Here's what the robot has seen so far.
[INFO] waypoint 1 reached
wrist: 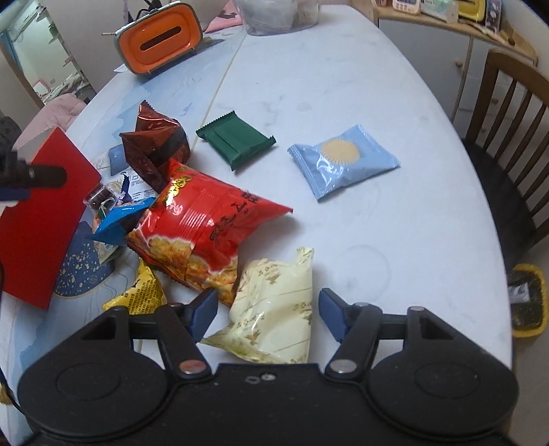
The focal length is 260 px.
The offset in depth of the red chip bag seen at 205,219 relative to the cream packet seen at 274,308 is 31 mm.
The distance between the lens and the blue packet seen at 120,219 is 167 mm.
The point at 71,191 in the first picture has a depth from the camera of 251 mm.
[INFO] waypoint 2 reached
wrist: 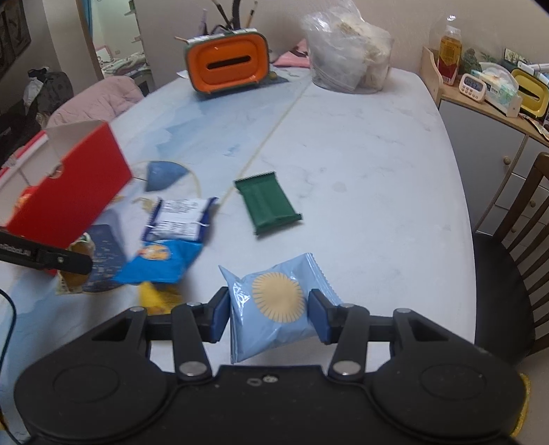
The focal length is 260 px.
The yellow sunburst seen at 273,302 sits 132 mm from the camera.
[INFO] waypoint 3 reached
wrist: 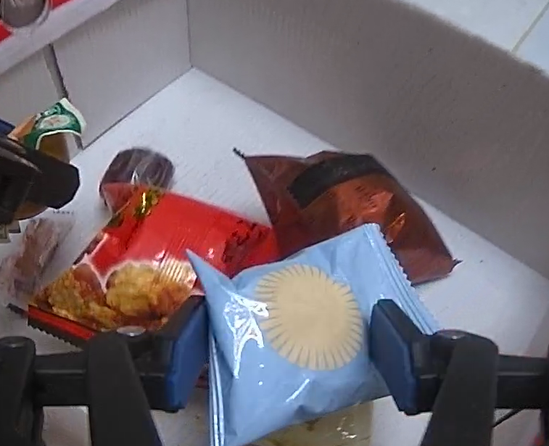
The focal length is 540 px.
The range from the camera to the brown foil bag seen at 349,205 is 214 mm.
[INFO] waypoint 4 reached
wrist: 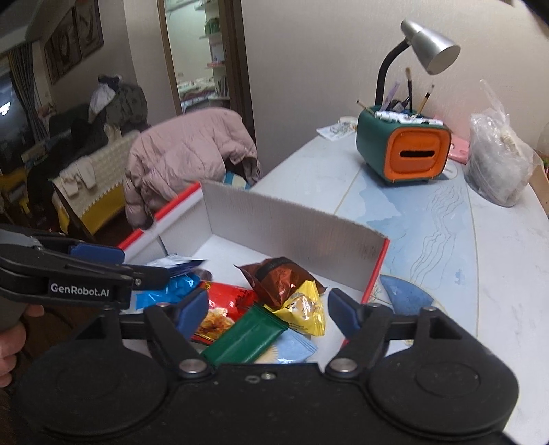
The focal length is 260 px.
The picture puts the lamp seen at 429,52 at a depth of 417 mm.
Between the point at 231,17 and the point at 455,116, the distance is 2295 mm.
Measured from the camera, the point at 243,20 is 840 mm away.
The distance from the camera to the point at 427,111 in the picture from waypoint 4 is 737 mm.
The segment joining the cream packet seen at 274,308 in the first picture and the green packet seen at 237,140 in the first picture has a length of 187 mm.
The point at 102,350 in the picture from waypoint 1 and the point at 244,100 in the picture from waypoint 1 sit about 329 mm from each other.
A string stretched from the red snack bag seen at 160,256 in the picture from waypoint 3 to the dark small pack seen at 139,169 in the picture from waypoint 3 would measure 89 mm.
